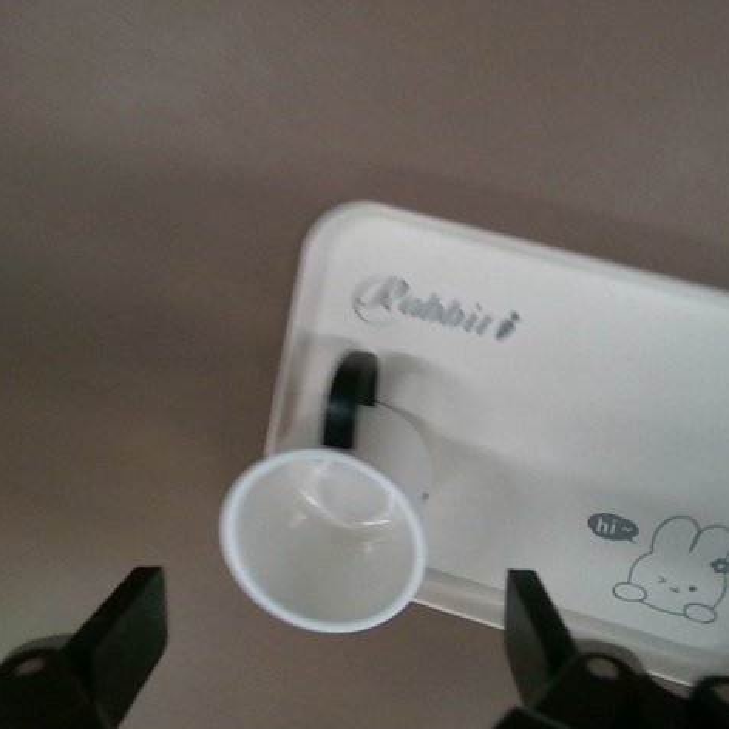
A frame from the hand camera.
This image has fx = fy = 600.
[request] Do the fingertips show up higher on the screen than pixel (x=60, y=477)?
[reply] no
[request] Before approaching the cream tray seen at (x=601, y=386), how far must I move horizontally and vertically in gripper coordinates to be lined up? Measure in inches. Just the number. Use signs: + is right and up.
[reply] (5.1, 1.7)
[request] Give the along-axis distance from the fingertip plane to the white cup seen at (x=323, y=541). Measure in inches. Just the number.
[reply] 6.8
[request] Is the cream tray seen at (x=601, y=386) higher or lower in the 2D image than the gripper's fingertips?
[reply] higher
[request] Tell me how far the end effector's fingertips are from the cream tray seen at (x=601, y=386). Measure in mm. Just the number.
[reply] 207
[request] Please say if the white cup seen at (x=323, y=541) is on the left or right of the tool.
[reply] left
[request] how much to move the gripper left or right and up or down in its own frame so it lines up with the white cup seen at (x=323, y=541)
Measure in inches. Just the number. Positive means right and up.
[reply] (-0.7, -1.8)
